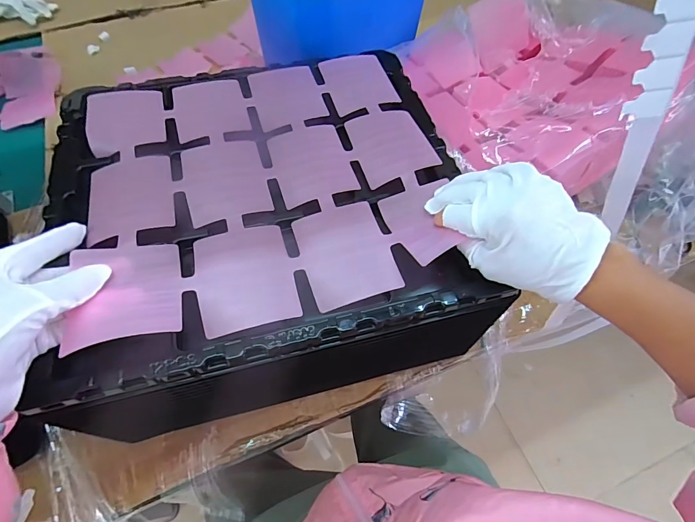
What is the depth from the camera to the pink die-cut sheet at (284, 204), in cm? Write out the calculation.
Edge pixels: (89, 233), (445, 181)
Physical size across the line of sight ~ 32.5 cm
Size in pixels = sqrt((445 - 89)**2 + (233 - 181)**2) = 360 px
Focal length ~ 380 px
Depth = focal length * physical size / size in pixels = 380 * 32.5 / 360 = 34.3 cm
